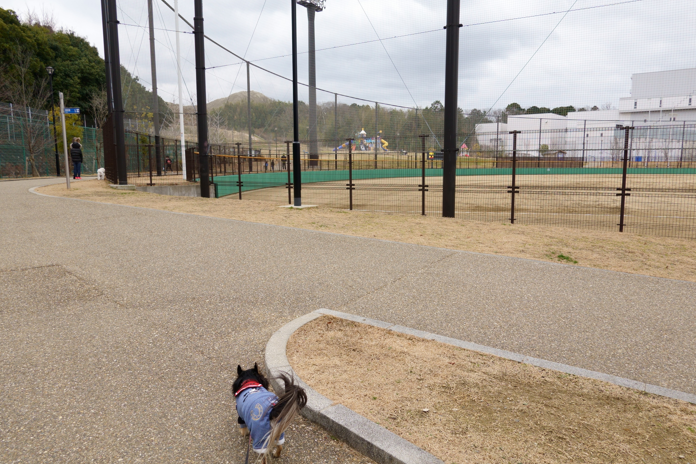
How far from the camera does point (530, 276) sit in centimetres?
639

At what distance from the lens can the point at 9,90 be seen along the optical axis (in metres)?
37.1

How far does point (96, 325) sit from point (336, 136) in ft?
83.0

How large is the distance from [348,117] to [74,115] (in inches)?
1047

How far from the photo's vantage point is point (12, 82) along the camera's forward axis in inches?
1596

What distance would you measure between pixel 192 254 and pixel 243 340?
3.96 metres

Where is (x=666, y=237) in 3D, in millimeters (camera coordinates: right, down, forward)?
(6633, 117, 9458)

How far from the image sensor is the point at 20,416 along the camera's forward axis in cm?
301

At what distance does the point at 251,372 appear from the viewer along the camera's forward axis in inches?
117

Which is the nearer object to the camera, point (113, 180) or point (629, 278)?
point (629, 278)

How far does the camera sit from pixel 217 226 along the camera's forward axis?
34.7 feet

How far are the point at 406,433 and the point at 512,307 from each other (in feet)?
9.37

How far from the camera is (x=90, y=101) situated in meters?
53.3

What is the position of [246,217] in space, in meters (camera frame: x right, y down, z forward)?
(-2.68, -0.37, 12.22)

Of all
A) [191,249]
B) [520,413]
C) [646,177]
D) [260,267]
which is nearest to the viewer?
[520,413]

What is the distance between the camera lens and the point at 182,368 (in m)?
3.69

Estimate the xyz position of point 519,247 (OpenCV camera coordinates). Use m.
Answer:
(3.16, 0.28, 8.40)

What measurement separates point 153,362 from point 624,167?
35.0 feet

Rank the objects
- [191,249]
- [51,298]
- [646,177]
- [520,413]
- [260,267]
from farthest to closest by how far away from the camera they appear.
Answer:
[646,177]
[191,249]
[260,267]
[51,298]
[520,413]

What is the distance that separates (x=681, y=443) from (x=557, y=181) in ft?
86.1

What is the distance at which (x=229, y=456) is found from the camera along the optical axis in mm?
2632

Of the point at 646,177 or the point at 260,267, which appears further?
the point at 646,177

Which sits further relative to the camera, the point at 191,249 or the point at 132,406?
the point at 191,249
